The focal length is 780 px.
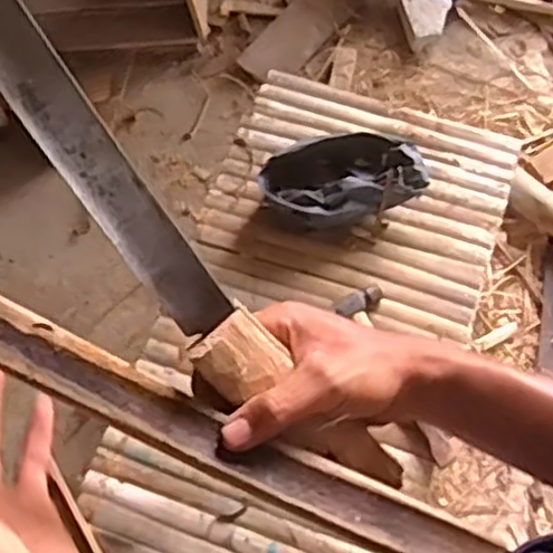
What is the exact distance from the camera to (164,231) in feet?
1.351

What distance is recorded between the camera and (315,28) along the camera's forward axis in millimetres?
1733

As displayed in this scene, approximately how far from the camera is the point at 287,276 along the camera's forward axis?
1090mm

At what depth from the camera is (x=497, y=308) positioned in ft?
4.898

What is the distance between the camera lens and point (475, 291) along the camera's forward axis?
104.1 cm

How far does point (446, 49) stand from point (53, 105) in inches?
58.77

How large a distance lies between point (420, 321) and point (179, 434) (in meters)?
0.668

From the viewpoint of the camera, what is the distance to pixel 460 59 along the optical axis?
1.708m

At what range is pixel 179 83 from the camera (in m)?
1.753

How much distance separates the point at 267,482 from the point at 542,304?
1.196 meters

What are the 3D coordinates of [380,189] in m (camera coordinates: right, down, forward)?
(0.141, -0.118, 1.042)

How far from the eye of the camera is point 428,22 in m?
1.695

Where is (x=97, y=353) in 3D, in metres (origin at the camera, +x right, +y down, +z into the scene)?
(-0.093, 0.039, 0.433)

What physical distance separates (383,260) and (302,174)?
166 millimetres

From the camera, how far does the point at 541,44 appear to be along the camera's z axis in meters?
1.694

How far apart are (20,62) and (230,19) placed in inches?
59.52

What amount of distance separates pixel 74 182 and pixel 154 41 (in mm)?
1421

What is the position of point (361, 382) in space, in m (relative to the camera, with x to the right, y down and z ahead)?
(0.047, 0.057, 0.436)
